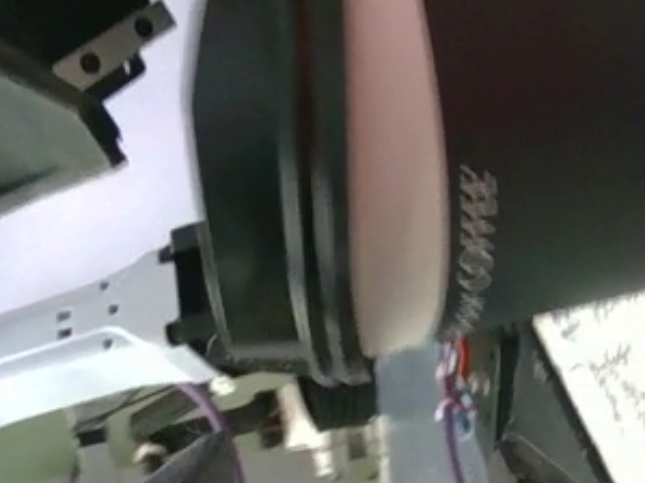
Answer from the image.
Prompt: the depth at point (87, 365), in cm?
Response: around 48.8 centimetres

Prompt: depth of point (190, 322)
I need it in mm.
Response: around 470 millimetres

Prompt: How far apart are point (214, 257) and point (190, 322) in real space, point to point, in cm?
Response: around 34.4 centimetres

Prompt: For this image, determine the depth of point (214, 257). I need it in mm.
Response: around 131 millimetres

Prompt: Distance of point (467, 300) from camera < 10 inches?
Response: yep

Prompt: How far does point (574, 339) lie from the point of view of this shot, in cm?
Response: around 35.4 centimetres

